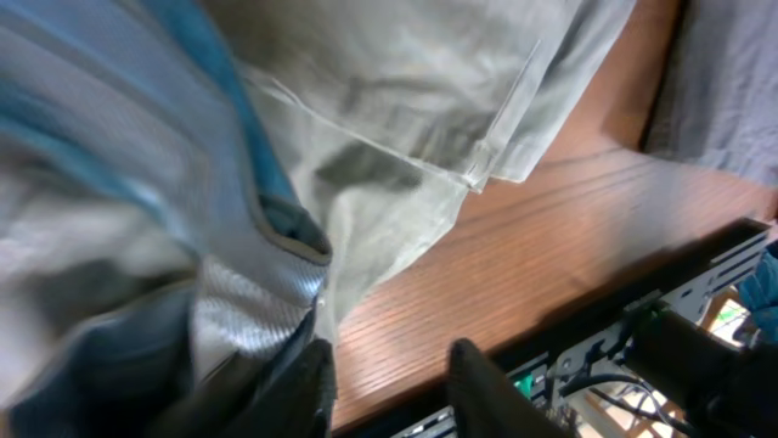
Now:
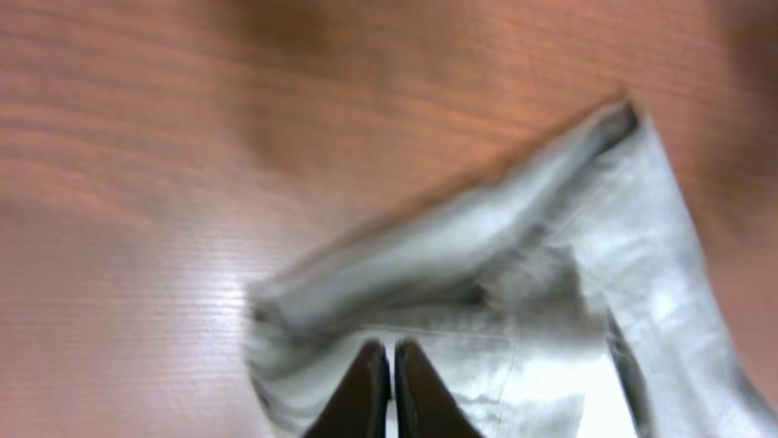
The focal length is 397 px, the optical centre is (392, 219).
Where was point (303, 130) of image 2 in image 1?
out of view
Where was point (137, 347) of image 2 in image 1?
out of view
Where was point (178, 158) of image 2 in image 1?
out of view
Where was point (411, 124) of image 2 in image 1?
out of view
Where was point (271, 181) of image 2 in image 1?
out of view
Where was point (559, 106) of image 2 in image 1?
out of view
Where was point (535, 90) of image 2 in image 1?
out of view
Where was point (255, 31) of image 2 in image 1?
out of view
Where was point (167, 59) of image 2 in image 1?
out of view
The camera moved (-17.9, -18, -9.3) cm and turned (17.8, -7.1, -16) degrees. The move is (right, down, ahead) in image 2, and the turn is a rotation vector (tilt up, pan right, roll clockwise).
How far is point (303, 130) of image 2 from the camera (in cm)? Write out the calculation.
In image 1: out of view, so can't triangulate
Estimated depth ≈ 17.6 cm
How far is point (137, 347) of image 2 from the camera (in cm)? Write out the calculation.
In image 1: out of view, so can't triangulate
Estimated depth ≈ 17.9 cm
